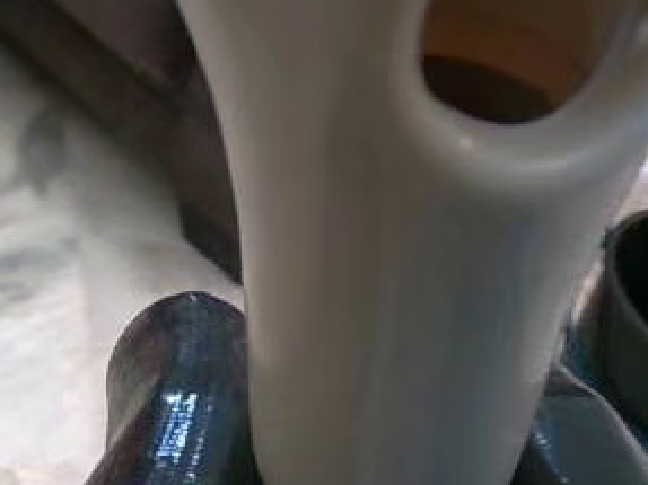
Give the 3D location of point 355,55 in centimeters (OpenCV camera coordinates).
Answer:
(0.2, -1.5, 7.6)

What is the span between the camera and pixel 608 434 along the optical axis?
0.070 metres

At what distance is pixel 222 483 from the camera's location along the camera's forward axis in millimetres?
63

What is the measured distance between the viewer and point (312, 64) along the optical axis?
0.077 metres

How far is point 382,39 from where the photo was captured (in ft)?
0.247

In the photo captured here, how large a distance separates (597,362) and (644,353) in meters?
0.068

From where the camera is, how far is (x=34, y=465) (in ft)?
2.824

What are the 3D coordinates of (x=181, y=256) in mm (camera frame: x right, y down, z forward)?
(-175, 18, 1106)

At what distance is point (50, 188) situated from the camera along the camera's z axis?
44.92 inches

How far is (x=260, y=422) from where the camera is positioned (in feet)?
0.225

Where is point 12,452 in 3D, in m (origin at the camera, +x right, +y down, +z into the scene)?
(-0.306, 0.206, 0.867)

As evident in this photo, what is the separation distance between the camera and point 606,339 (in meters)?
0.874

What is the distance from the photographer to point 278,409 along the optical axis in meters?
0.065
